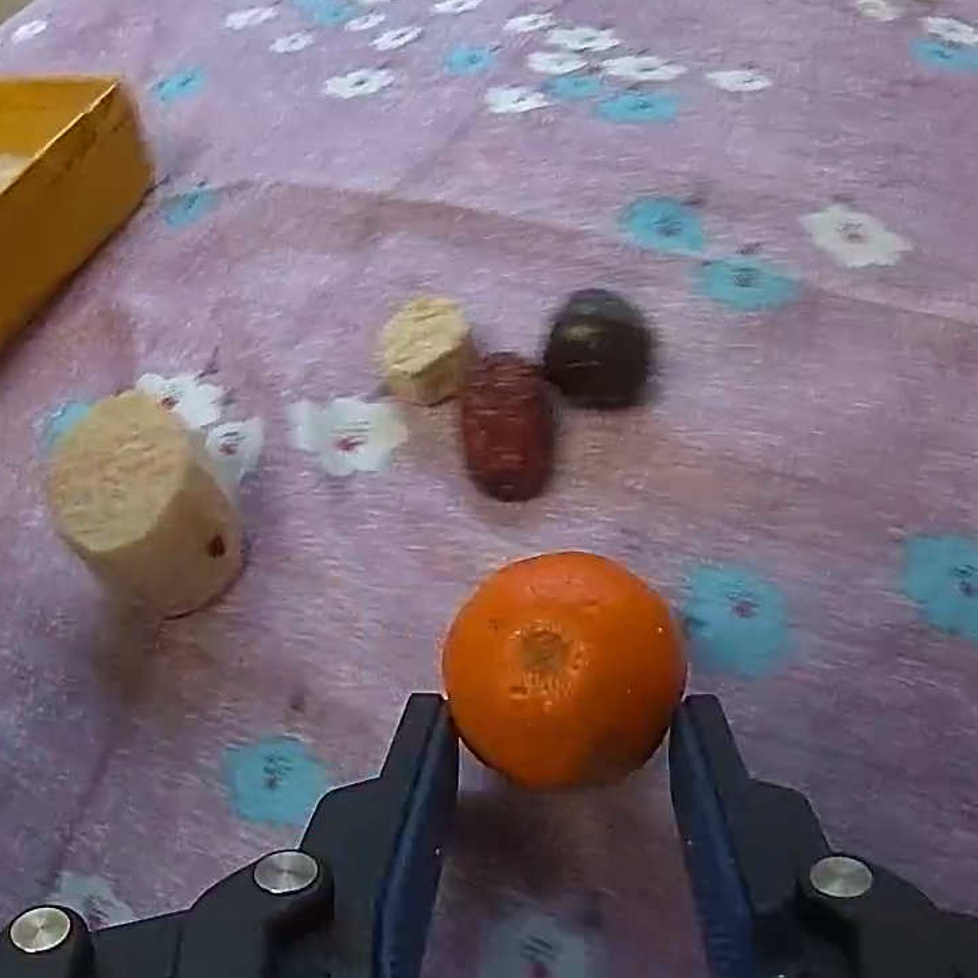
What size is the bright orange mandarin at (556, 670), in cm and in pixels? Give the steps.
Physical size ≈ 3.4 cm
Endpoints: (442, 682), (683, 657)
Size in the image = √((683 − 442)² + (682 − 657)²) = 242 px
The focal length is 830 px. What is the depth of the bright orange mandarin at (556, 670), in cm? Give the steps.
Depth = focal length × physical size ÷ size in the image = 830 × 3.4 ÷ 242 = 11.7 cm
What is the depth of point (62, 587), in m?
0.158
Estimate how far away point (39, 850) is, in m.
0.126
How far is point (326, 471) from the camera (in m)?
0.169
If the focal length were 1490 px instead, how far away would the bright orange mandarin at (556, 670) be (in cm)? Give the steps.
Depth = focal length × physical size ÷ size in the image = 1490 × 3.4 ÷ 242 = 20.9 cm
